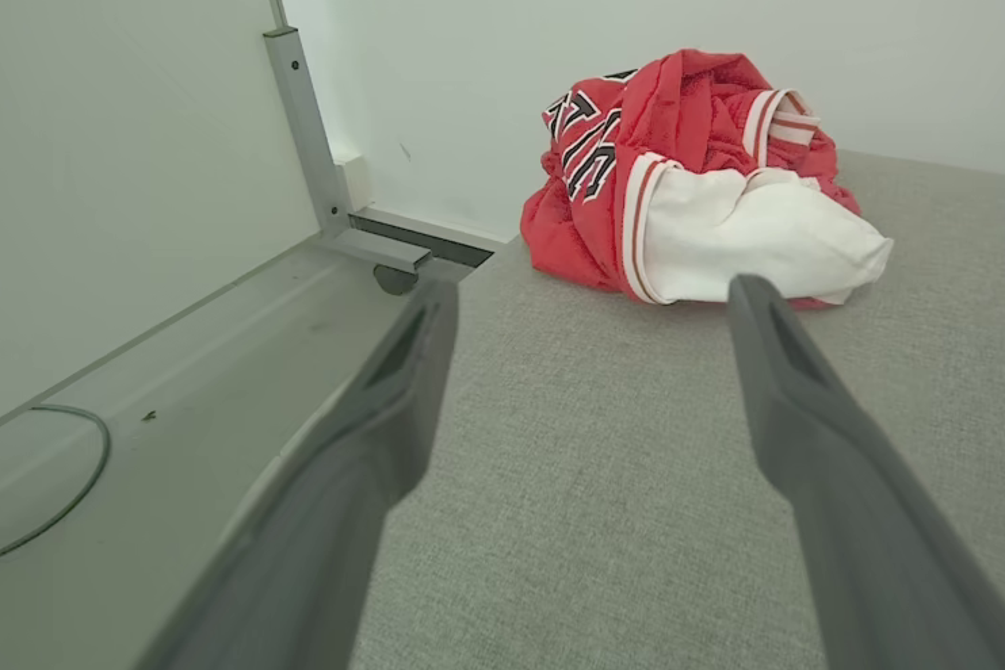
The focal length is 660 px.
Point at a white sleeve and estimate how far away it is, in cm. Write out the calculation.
Location: (730, 225)
Edge pixels: (642, 231), (891, 244)
Apparent span = √((891 - 642)² + (244 - 231)²) = 249 px
Physical span ≈ 11.8 cm
Depth = focal length · physical span / apparent span = 660 · 11.8 / 249 = 31.3 cm
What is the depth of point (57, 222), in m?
0.70
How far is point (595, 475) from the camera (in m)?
0.27
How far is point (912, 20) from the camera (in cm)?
59.9
